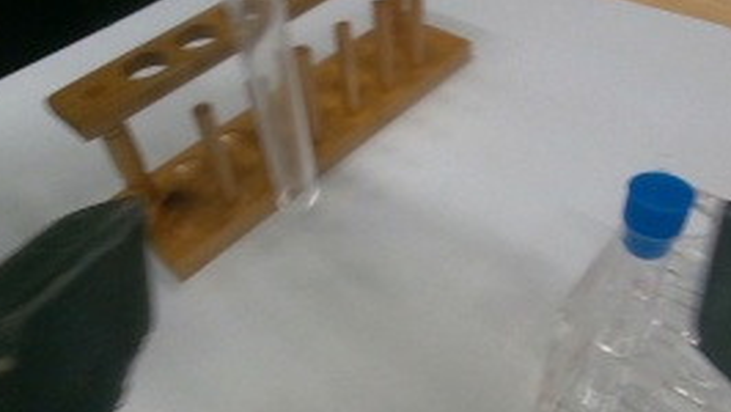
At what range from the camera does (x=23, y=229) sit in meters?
0.33

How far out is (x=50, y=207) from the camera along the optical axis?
1.125 ft

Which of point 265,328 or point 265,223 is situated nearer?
point 265,328

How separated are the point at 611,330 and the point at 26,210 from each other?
1.039 ft

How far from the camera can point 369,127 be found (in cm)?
35.0

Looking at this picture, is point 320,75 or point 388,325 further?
point 320,75

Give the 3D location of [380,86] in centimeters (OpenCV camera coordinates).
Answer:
(0.9, -7.3, 36.2)

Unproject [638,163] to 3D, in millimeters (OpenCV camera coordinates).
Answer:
(148, -23, 323)

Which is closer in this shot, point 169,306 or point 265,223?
point 169,306

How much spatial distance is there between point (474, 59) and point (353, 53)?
0.12 metres

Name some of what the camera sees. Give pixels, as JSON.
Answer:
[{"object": "held tube", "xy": [262, 56]}, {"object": "clear rack", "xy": [660, 410]}]

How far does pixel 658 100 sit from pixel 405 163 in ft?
0.52

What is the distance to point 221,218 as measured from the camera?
30.2 cm

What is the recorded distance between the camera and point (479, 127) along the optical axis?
0.36 m

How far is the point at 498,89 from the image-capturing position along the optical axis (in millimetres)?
379

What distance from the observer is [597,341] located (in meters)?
0.18

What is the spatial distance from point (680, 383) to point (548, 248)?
0.12m

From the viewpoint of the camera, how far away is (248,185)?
317 millimetres
